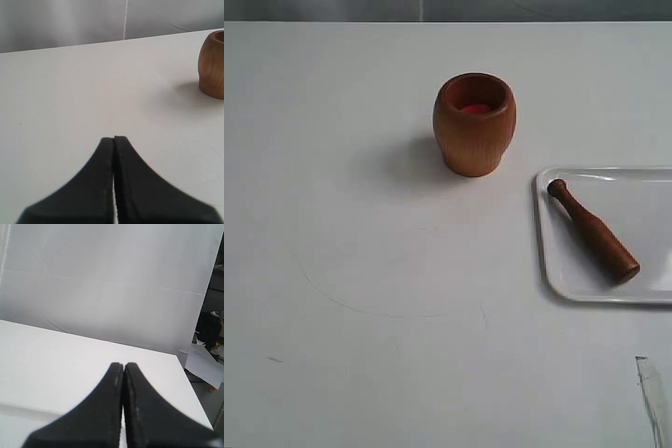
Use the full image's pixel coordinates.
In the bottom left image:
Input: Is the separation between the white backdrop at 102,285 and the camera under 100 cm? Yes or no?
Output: yes
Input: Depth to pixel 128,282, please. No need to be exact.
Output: 75 cm
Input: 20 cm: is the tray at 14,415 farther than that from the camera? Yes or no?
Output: yes
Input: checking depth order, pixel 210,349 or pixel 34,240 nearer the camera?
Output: pixel 34,240
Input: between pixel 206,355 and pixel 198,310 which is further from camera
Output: pixel 206,355
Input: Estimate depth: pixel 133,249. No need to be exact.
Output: 71 cm
